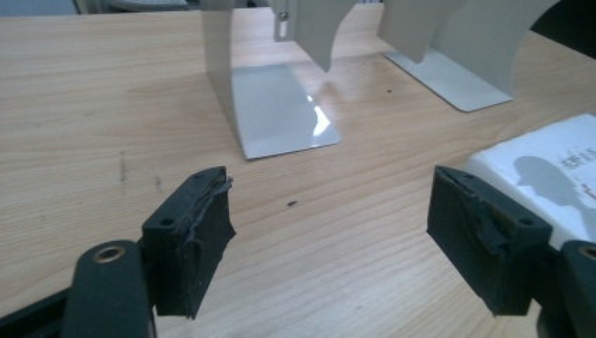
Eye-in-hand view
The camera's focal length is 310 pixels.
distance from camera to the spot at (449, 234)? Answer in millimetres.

around 91 mm

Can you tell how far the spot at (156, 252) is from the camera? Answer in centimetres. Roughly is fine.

around 7 cm

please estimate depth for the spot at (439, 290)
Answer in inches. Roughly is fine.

around 7 in

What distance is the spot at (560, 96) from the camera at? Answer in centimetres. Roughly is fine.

around 37 cm

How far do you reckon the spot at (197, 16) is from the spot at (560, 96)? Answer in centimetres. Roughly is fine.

around 47 cm

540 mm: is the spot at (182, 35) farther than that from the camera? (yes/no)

no

